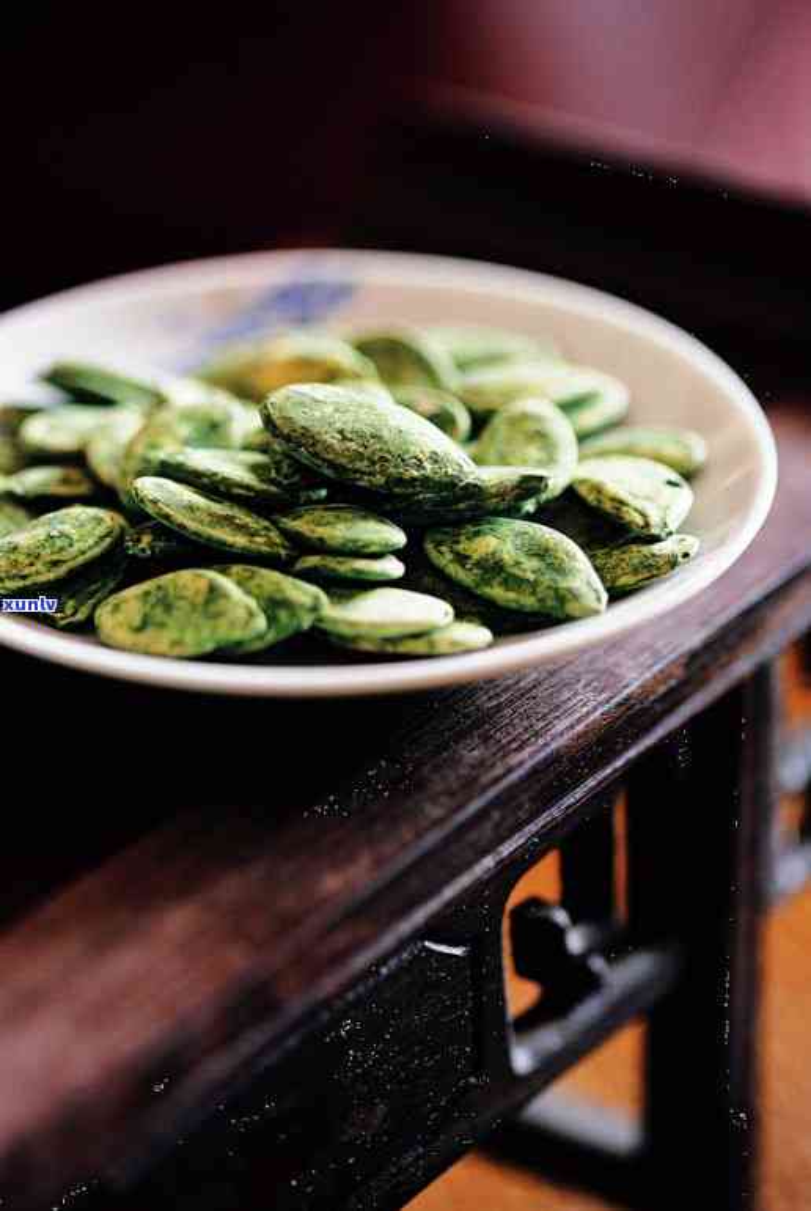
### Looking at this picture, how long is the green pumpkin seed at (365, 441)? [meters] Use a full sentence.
The maximum extent of the green pumpkin seed at (365, 441) is roughly 0.019 m.

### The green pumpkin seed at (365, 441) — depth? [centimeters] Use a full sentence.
Measured from the camera, the green pumpkin seed at (365, 441) is 17.5 cm away.

